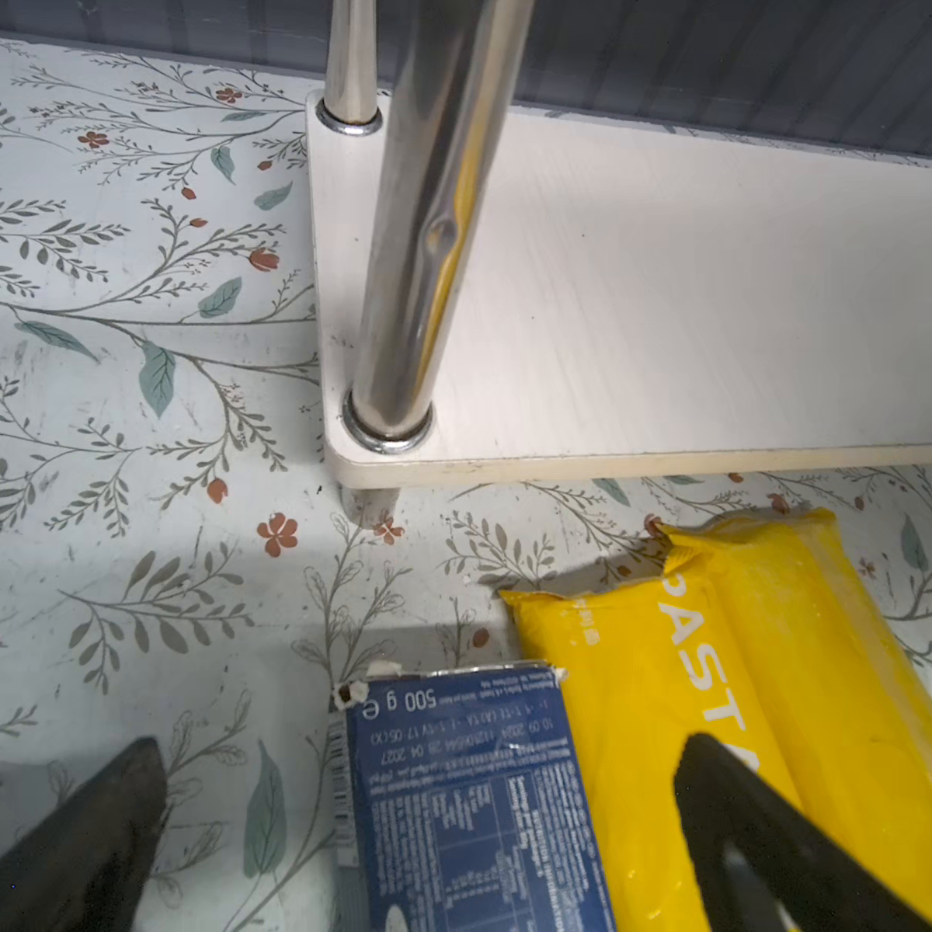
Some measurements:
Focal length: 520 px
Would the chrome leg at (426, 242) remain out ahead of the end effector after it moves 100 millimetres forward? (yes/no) no
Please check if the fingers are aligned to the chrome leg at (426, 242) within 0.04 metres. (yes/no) no
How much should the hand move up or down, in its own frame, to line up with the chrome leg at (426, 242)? up by 78 millimetres
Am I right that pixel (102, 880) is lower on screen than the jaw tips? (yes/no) yes
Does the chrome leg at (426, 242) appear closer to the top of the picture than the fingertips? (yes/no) yes
